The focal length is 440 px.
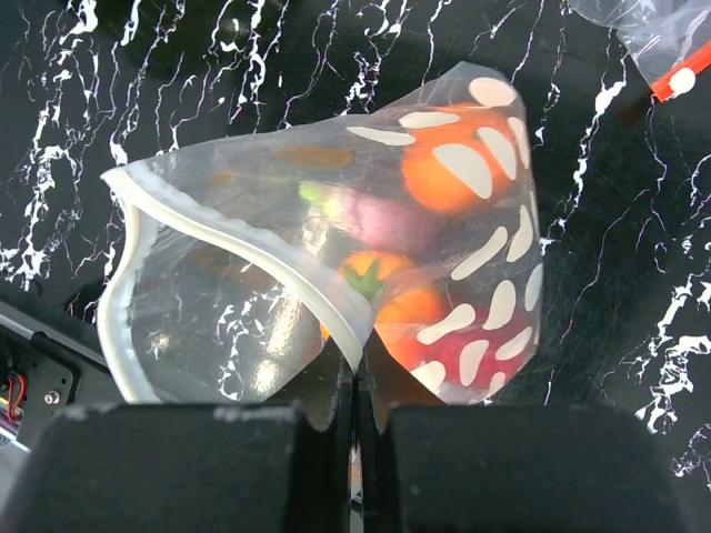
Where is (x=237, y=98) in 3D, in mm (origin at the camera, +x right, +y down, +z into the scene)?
(-111, -157, 393)

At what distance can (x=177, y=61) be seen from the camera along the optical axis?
1.328 ft

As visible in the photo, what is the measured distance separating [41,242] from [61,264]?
34 millimetres

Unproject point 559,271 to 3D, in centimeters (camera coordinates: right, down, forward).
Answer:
(15.6, 0.0, 33.9)

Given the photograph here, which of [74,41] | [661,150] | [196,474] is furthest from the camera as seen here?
[74,41]

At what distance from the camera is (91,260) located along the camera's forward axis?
44.0 cm

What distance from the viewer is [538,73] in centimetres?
33.5

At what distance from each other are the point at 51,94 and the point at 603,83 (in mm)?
514

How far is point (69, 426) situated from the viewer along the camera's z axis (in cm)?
3.3

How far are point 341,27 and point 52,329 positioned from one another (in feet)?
1.382

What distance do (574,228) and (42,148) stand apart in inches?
20.33

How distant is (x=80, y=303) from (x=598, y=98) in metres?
0.513

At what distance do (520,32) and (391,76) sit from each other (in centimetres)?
10.5

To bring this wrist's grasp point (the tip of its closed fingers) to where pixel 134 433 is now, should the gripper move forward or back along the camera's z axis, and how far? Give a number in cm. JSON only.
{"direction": "back", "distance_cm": 11.7}

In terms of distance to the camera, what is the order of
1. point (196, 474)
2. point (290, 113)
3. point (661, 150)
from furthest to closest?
point (290, 113) → point (661, 150) → point (196, 474)

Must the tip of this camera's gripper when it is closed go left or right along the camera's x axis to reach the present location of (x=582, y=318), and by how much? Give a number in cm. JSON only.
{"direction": "right", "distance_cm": 17.6}

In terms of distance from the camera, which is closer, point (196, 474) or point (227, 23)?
point (196, 474)

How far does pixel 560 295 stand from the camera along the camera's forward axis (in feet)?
1.115

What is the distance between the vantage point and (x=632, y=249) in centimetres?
32.7

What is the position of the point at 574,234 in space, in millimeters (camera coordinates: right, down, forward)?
(167, -28, 335)

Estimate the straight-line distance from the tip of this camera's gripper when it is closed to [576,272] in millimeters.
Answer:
254

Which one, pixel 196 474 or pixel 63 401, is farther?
pixel 63 401

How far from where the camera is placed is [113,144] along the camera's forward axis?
0.426 meters

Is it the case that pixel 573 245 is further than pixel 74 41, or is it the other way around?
pixel 74 41

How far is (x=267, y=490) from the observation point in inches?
1.22

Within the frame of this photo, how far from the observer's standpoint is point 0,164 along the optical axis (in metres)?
0.460

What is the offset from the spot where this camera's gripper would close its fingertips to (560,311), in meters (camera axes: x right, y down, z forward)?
(0.160, 0.012, 0.192)
